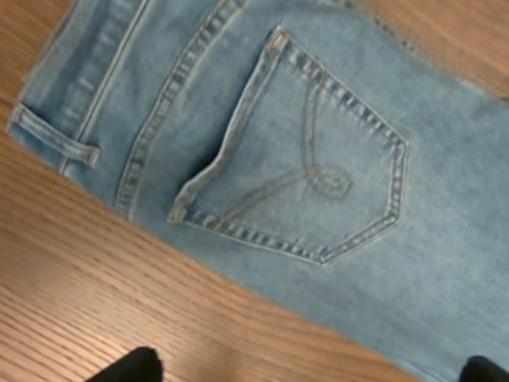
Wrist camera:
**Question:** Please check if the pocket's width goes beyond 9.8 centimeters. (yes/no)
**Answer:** yes

